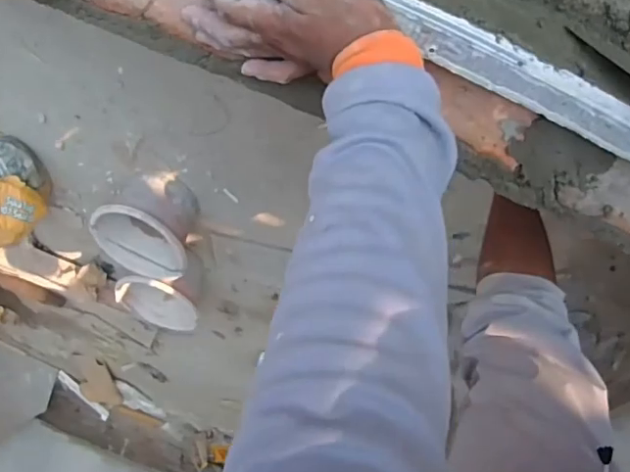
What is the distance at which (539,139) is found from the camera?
1.498 feet

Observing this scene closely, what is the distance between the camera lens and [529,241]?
82.4cm

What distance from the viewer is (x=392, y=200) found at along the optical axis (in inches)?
12.20

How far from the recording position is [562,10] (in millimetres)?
430

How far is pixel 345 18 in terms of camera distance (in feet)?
1.14

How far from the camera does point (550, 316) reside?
2.199 ft

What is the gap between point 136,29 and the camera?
464 mm

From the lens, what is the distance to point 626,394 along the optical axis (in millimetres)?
1164

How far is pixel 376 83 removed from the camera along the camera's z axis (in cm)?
33.7
